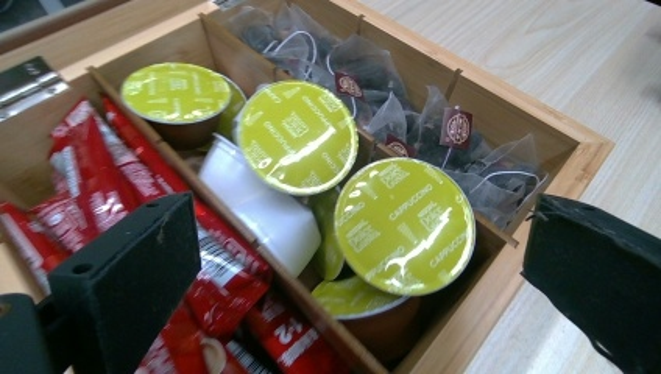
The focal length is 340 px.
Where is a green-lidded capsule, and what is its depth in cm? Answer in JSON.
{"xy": [406, 215], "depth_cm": 12.8}
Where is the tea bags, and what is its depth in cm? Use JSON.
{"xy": [437, 136], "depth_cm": 18.7}
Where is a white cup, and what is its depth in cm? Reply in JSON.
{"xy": [259, 208], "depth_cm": 15.9}
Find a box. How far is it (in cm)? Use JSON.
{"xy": [501, 301], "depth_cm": 11.7}
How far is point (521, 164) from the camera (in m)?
0.174
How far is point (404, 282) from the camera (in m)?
0.119
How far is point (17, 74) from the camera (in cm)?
16.9
